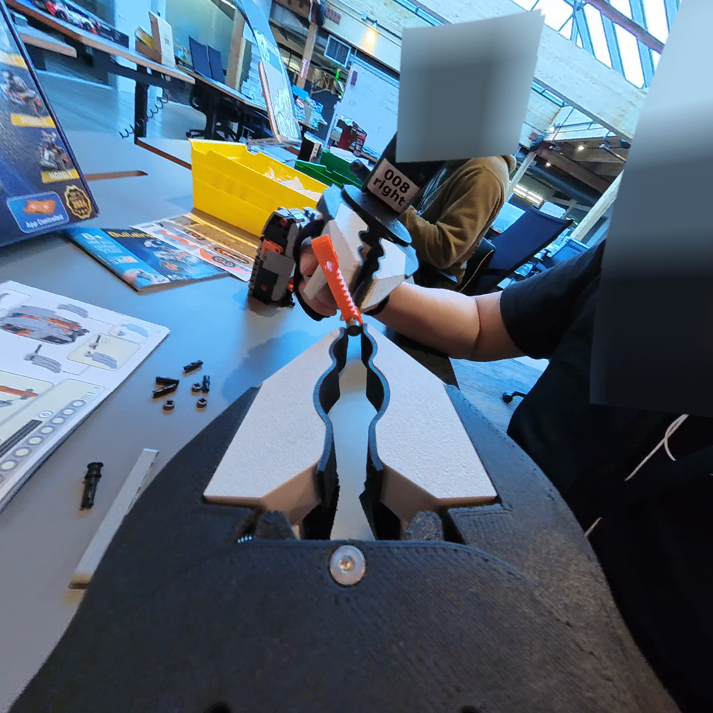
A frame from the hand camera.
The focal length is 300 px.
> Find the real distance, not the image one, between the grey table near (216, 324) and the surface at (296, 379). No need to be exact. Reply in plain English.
The segment joining the grey table near (216, 324) and the surface at (296, 379) has a length of 260 mm.
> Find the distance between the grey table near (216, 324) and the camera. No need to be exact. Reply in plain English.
The grey table near (216, 324) sits 320 mm from the camera.
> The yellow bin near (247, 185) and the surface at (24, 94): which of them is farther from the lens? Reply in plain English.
Seen from the camera, of the yellow bin near (247, 185) and the surface at (24, 94) the further one is the yellow bin near (247, 185).
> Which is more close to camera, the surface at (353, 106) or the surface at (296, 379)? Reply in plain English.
Depth-wise, of the surface at (353, 106) and the surface at (296, 379), the nearer is the surface at (296, 379).
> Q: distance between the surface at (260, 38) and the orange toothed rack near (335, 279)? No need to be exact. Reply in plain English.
The 3D distance between the surface at (260, 38) and the orange toothed rack near (335, 279) comes to 1444 mm.
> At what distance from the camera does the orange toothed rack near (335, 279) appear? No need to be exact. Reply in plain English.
The orange toothed rack near (335, 279) has a depth from the camera of 139 mm.
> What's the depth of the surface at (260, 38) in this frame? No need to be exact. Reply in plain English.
The surface at (260, 38) is at a depth of 1045 mm.
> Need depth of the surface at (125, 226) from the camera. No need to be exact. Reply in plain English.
Seen from the camera, the surface at (125, 226) lies at a depth of 395 mm.
